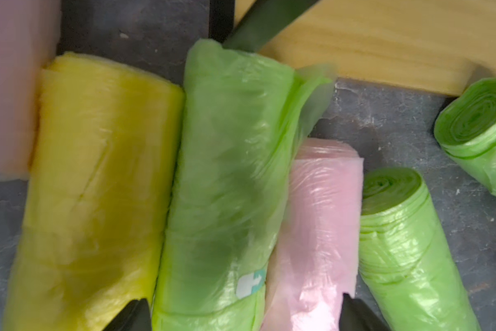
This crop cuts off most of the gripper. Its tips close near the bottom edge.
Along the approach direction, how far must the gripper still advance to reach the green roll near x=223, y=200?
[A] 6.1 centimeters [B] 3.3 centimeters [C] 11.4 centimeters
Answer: [B] 3.3 centimeters
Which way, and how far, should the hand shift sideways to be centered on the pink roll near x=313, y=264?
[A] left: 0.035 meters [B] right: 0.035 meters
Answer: [B] right: 0.035 meters
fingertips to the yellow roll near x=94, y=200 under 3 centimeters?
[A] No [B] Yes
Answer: [A] No
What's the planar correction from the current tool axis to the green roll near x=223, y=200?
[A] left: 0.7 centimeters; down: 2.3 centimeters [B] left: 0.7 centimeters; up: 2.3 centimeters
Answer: [B] left: 0.7 centimeters; up: 2.3 centimeters
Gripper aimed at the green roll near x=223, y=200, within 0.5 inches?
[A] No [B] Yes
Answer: [A] No
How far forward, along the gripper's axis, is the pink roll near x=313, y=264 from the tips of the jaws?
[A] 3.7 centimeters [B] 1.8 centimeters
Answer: [A] 3.7 centimeters
